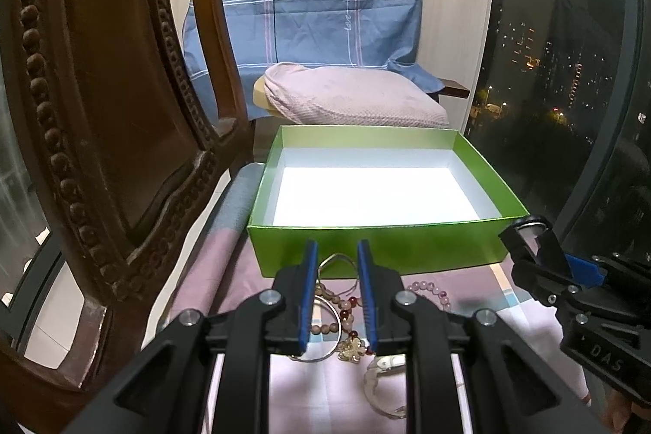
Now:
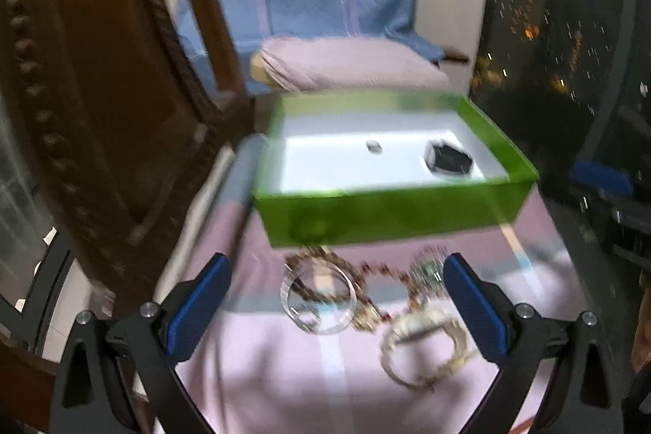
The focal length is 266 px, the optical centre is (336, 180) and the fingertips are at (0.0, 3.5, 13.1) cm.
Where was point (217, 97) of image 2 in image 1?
[218, 123]
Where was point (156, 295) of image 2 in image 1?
[149, 313]
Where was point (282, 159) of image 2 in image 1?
[277, 189]
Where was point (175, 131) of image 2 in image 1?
[175, 155]
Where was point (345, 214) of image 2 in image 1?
[337, 247]
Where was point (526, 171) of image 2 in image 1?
[517, 208]
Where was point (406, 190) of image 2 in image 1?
[398, 226]
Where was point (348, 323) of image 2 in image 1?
[334, 354]
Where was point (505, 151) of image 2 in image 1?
[497, 188]
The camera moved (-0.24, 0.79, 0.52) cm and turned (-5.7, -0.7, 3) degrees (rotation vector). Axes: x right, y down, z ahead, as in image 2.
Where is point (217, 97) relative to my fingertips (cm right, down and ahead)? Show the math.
Match in image 1: (218, 123)
Lens distortion: too large to triangulate
Depth ~ 29.1 cm
Right of the camera ~ -14.5 cm
Down from the camera ~ -10.1 cm
From the fingertips = (right, down, depth) - fingertips = (-14.5, -10.1, 29.1) - (0.0, 3.5, 13.1) = (-14.5, -13.6, 16.0) cm
Would the fingertips close on that exact spot? no
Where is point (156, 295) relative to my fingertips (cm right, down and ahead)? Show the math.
Match in image 1: (149, 313)
Lens distortion: too large to triangulate
Depth ~ 13.6 cm
Right of the camera ~ -12.1 cm
Down from the camera ~ 7.7 cm
From the fingertips = (right, down, depth) - fingertips = (-12.1, 7.7, 13.6) - (0.0, 3.5, 13.1) = (-12.1, 4.2, 0.5) cm
Would the fingertips close on that exact spot? no
